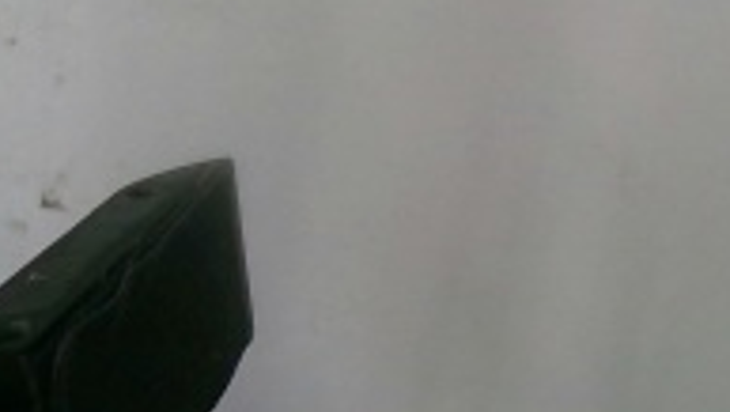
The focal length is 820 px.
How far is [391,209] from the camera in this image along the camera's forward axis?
0.268 m

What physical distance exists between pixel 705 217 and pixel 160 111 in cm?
17.7

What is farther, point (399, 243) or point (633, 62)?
point (399, 243)

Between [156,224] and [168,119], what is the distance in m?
0.199

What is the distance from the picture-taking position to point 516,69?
251mm

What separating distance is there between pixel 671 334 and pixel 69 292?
23.0cm

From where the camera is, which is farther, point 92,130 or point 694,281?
point 92,130

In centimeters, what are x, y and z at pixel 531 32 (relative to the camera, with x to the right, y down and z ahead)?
(5.2, -5.4, 24.8)

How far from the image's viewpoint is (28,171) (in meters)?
0.284

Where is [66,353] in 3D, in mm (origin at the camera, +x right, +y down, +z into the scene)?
(-21, 11, 66)

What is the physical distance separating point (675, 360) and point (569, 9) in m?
0.121

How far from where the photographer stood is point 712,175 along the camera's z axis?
0.814ft

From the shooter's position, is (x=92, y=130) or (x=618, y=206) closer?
(x=618, y=206)

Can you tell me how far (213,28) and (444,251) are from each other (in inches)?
3.97

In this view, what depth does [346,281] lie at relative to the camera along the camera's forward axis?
0.275m

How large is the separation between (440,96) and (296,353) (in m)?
0.098

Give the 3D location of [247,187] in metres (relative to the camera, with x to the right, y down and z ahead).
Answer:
(-0.036, -0.007, 0.274)

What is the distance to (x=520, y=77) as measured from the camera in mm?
252

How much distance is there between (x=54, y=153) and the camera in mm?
282

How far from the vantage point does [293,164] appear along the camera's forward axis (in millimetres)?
270

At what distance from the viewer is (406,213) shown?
10.51 inches
